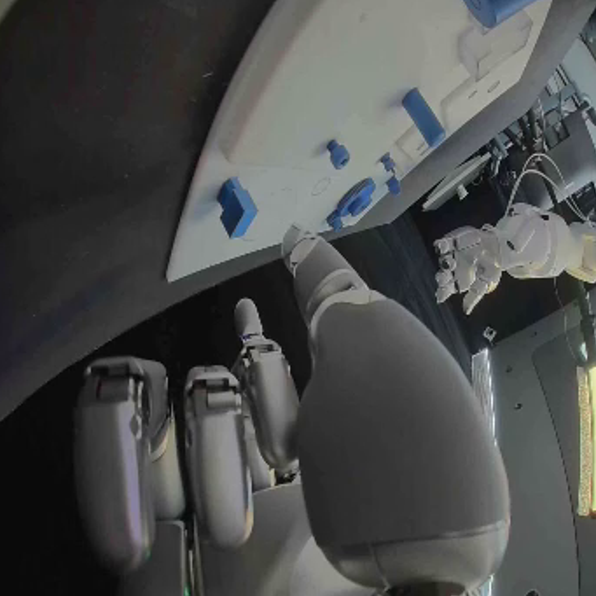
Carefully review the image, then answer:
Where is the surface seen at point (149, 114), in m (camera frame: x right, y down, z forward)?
(-0.066, -0.068, 0.085)

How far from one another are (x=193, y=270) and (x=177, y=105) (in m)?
0.141

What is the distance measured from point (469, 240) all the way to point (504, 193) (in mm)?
2221

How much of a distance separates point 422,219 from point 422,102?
2.552 meters

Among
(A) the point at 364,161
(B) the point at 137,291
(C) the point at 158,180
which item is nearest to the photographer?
(C) the point at 158,180

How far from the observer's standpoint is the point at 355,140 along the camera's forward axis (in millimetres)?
184

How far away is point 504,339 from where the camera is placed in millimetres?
2015

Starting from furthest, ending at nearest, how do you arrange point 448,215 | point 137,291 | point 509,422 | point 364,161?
point 448,215
point 509,422
point 364,161
point 137,291

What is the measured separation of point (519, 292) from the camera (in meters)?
1.816

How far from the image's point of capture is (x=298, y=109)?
0.117m

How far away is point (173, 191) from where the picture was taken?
134 mm

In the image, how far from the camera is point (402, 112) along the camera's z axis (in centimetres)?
17.8

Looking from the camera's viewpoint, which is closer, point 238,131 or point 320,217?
point 238,131

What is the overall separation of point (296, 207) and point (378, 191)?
0.642ft

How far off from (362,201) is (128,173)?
271 mm

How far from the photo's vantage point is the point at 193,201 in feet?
0.472

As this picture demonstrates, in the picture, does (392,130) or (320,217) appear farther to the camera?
(320,217)

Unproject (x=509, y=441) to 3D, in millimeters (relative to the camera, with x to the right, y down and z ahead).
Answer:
(1573, 789, 1158)

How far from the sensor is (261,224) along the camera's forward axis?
0.762ft

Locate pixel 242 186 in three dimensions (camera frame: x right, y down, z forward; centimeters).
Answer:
(-4.0, -6.4, 16.1)

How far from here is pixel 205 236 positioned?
187 millimetres

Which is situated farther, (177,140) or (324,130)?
(324,130)

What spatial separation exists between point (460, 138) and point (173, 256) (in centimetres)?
51.4
